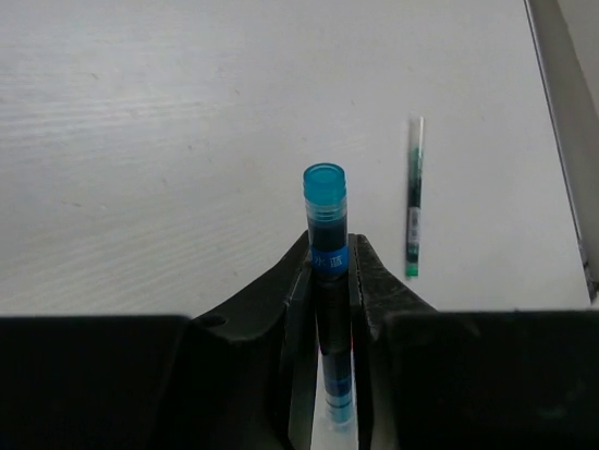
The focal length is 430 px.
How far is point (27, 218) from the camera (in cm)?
19.6
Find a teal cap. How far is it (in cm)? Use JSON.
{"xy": [325, 184], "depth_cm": 10.0}
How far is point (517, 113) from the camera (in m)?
0.527
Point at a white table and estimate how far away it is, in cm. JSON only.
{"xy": [195, 90], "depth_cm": 25.6}
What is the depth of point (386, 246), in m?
0.349
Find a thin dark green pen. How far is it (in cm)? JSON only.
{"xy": [415, 199], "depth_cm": 37.4}
